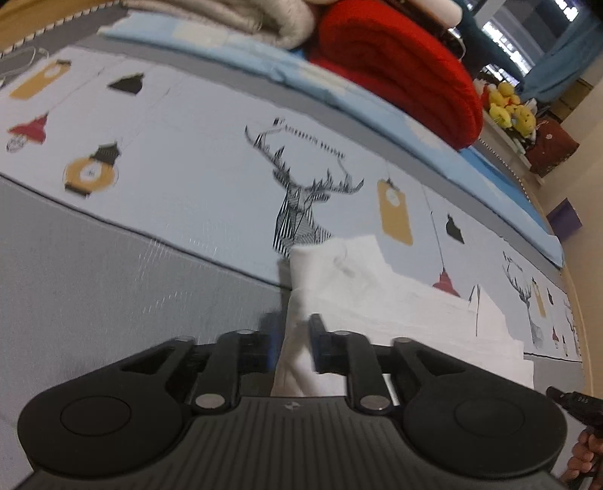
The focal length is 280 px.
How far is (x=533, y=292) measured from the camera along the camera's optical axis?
578mm

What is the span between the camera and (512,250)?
0.624 meters

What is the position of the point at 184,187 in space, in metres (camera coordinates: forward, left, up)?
(0.273, 0.114, 0.068)

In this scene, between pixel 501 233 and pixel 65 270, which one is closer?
pixel 65 270

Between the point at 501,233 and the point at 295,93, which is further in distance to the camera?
the point at 501,233

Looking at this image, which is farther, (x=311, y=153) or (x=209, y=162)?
(x=311, y=153)

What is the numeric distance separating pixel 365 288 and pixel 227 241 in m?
0.148

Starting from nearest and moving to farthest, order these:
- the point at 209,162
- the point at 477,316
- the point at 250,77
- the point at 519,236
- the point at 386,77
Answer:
the point at 209,162 → the point at 477,316 → the point at 250,77 → the point at 386,77 → the point at 519,236

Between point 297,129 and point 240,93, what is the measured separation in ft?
0.390

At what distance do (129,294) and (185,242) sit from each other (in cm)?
7.1

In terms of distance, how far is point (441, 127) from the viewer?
2.309ft

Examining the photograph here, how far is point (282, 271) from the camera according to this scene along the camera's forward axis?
0.900 feet

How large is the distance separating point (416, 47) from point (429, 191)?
381mm

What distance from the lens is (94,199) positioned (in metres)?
0.219

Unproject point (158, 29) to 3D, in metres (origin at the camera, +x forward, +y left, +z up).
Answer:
(0.415, 0.298, 0.492)

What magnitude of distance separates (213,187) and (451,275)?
379 mm

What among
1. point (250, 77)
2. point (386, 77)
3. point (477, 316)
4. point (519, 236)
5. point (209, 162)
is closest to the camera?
point (209, 162)

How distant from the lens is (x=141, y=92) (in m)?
0.317

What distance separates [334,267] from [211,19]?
0.687 m

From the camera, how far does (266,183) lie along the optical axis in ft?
1.068

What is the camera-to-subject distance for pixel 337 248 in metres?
0.276

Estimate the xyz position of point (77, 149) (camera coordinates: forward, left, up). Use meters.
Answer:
(0.232, 0.245, 0.117)

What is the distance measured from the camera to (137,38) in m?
0.380
